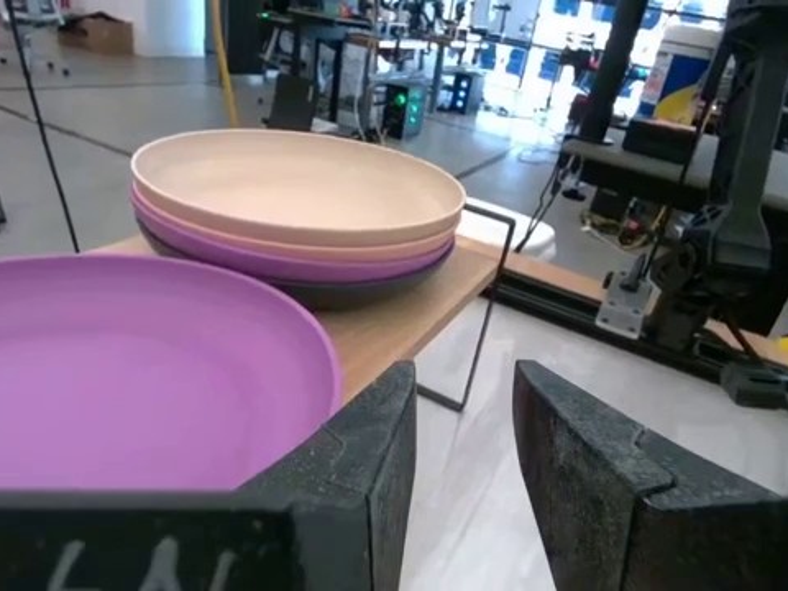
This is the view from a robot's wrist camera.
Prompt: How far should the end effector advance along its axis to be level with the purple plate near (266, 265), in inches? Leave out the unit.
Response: 5.5

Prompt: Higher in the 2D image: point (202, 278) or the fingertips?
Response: point (202, 278)

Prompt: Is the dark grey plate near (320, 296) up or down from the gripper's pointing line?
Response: down

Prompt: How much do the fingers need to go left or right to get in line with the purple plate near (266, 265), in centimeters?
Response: left 8.0

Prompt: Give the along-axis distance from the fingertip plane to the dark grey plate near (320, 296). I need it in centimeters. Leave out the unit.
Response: 15.9

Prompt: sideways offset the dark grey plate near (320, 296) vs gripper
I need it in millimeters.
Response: left 60

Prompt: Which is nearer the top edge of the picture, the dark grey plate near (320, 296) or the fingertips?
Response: the dark grey plate near (320, 296)

